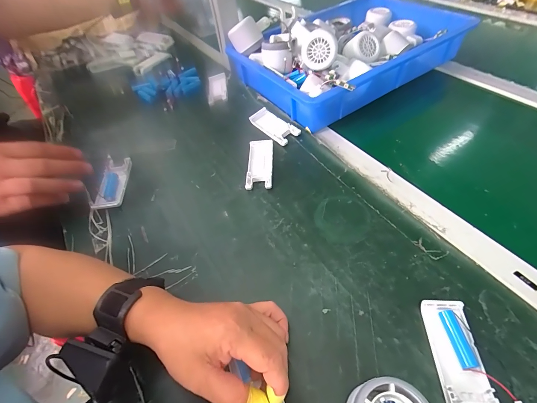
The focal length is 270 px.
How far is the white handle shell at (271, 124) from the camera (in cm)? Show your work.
Edge pixels: (259, 109), (296, 136)
Physical span ≈ 8.3 cm
Span in pixels = √((296 - 259)² + (136 - 109)²) = 46 px
Depth = focal length × physical span / span in pixels = 270 × 8.3 / 46 = 48.7 cm
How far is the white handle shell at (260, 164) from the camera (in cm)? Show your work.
Edge pixels: (269, 139), (267, 189)
Physical span ≈ 8.1 cm
Span in pixels = √((269 - 267)² + (189 - 139)²) = 50 px
Depth = focal length × physical span / span in pixels = 270 × 8.1 / 50 = 43.7 cm
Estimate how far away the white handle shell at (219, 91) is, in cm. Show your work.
Edge pixels: (212, 75), (213, 104)
Physical span ≈ 6.4 cm
Span in pixels = √((213 - 212)² + (104 - 75)²) = 29 px
Depth = focal length × physical span / span in pixels = 270 × 6.4 / 29 = 59.6 cm
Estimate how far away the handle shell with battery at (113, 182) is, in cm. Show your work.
Edge pixels: (110, 155), (96, 209)
Physical span ≈ 8.9 cm
Span in pixels = √((110 - 96)² + (209 - 155)²) = 56 px
Depth = focal length × physical span / span in pixels = 270 × 8.9 / 56 = 42.9 cm
